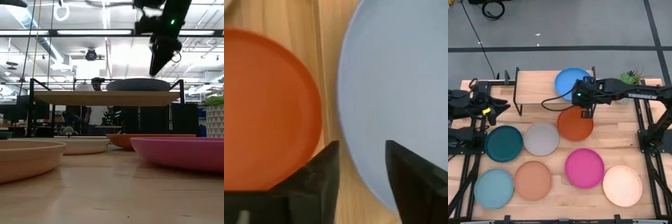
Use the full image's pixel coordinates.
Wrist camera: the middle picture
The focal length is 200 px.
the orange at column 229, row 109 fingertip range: 19.9 centimeters
